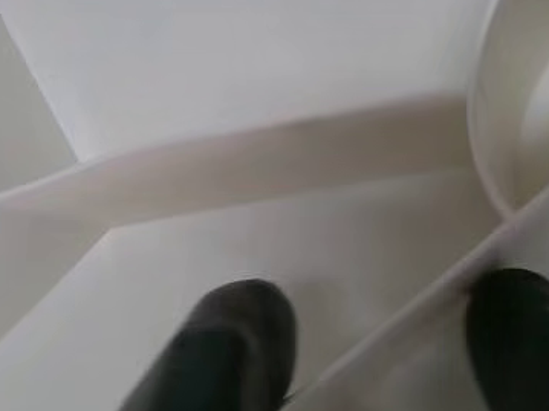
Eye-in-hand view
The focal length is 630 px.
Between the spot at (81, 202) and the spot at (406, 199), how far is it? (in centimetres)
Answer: The estimated distance from the spot at (81, 202) to the spot at (406, 199) is 7.1 cm.
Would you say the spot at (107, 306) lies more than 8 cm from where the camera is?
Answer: yes
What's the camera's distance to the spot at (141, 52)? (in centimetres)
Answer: The camera sees the spot at (141, 52) at a depth of 15.5 cm.
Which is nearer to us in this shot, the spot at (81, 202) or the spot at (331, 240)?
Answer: Between the spot at (81, 202) and the spot at (331, 240), the lens is nearest to the spot at (331, 240).
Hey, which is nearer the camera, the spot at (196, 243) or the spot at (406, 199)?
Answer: Between the spot at (196, 243) and the spot at (406, 199), the lens is nearest to the spot at (406, 199).
